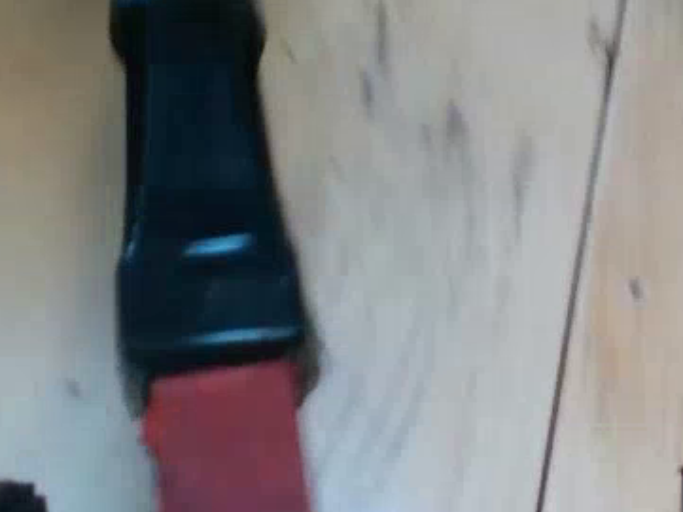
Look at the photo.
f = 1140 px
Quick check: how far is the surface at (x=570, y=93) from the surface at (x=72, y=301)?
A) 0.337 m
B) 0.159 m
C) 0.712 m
B

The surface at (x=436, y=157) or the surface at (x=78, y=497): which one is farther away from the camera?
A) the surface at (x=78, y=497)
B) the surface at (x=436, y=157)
B

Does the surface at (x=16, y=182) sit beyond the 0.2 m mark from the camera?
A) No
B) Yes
B

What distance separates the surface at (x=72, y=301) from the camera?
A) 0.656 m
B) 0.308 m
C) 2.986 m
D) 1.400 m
B

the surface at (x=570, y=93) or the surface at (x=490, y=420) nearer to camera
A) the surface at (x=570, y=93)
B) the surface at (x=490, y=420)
B

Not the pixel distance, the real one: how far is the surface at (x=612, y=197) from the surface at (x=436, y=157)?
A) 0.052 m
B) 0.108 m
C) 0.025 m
A

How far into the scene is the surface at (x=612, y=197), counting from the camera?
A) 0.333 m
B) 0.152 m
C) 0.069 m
A

